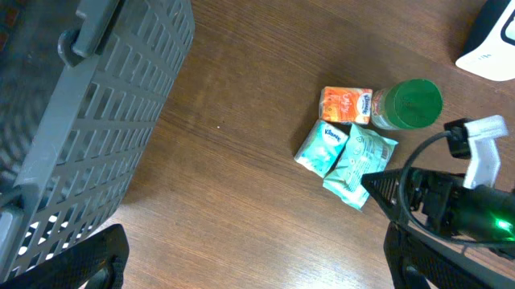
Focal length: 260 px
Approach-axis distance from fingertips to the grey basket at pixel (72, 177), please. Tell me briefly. 0.106m along the approach axis.
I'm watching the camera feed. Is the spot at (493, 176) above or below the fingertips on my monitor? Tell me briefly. The spot at (493, 176) appears above the fingertips in the photo.
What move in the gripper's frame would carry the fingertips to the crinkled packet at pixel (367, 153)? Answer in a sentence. The gripper should go 0.159m to the right, 0.107m down and 0.266m forward.
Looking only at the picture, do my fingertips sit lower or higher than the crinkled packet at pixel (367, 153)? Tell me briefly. In the picture, the fingertips appear lower than the crinkled packet at pixel (367, 153).
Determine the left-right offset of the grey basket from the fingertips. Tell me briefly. 0.150m to the left.
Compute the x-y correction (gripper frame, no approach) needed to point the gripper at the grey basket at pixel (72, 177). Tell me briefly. Move 0.150m to the left and 0.043m down.
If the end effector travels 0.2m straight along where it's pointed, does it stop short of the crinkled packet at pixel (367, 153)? Yes.
